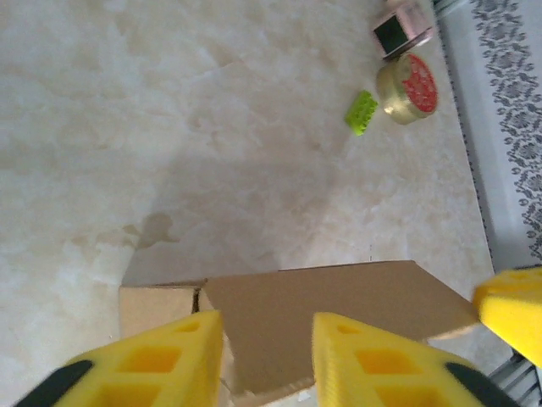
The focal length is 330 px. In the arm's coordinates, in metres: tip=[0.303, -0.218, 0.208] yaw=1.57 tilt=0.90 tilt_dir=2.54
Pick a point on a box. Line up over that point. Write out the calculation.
Box: pixel (268, 309)
Going straight down, the gripper lands at: (151, 310)
Error right in the picture ≈ 0.025 m
Error up in the picture ≈ 0.003 m
Picture right, in the arm's axes = (cos(yaw), sin(yaw)) = (cos(1.57), sin(1.57)) = (0.001, 1.000)
Picture up, in the arm's axes = (-sin(yaw), cos(yaw)) = (-1.000, 0.001)
Move = error right × picture right + error up × picture up = 0.025 × (0.001, 1.000) + 0.003 × (-1.000, 0.001) = (-0.003, 0.025) m
Target = tip + move = (0.303, -0.218) + (-0.003, 0.025) = (0.300, -0.193) m
Distance to move = √((-0.003)² + 0.025²) = 0.025 m
Lined up before the move (within 0.02 m)? 0.025 ≥ 0.02, so no
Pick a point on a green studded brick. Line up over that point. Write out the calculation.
Green studded brick: pixel (360, 114)
Going straight down, the gripper lands at: (151, 310)
Error right in the picture ≈ 0.272 m
Error up in the picture ≈ 0.237 m
Picture right, in the arm's axes = (cos(yaw), sin(yaw)) = (cos(1.57), sin(1.57)) = (0.001, 1.000)
Picture up, in the arm's axes = (-sin(yaw), cos(yaw)) = (-1.000, 0.001)
Move = error right × picture right + error up × picture up = 0.272 × (0.001, 1.000) + 0.237 × (-1.000, 0.001) = (-0.237, 0.272) m
Target = tip + move = (0.303, -0.218) + (-0.237, 0.272) = (0.066, 0.054) m
Distance to move = √((-0.237)² + 0.272²) = 0.361 m
Lined up before the move (within 0.02 m)? 0.361 ≥ 0.02, so no
